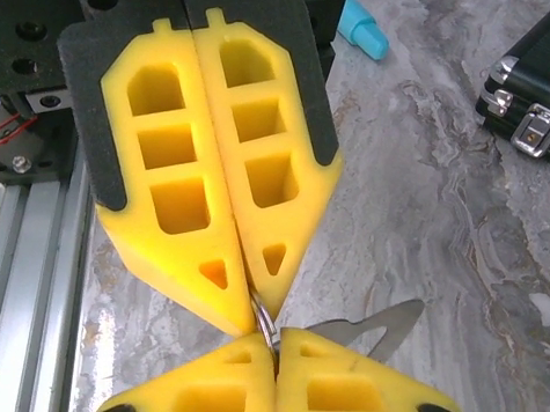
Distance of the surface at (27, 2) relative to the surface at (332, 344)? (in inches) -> 3.8 in
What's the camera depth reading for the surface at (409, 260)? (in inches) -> 12.1 in
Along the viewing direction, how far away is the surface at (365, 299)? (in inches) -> 11.5 in
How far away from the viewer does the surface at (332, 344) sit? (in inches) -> 3.3 in
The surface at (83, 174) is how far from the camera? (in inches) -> 13.9 in
